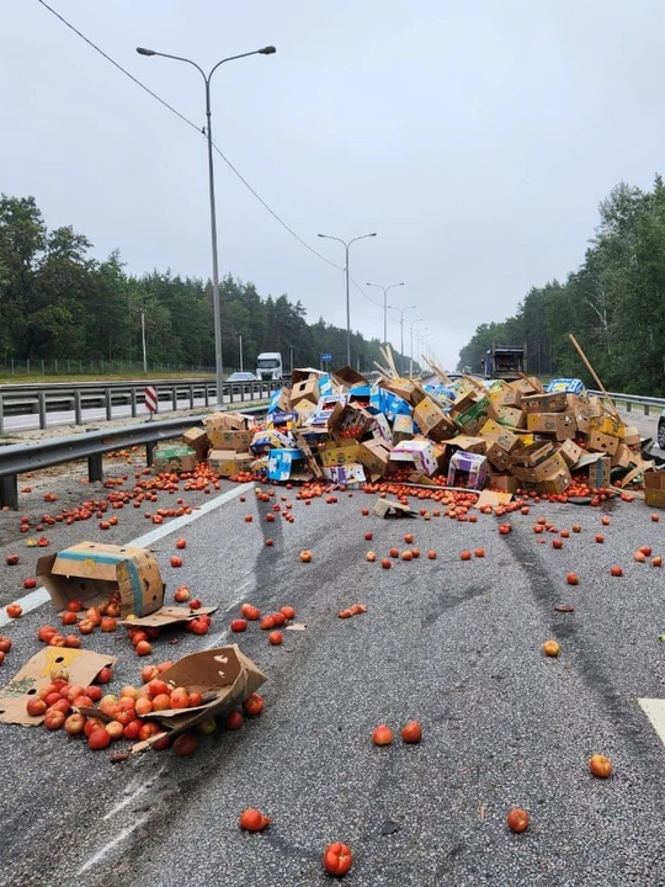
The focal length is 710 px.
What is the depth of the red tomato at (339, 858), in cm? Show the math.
Opposite edges: (337, 842), (337, 878)
Physical size ≈ 11.6 cm
Size in pixels = 878 - 842 = 36 px
Depth = focal length · physical size / size in pixels = 710 · 11.6 / 36 = 228.8 cm
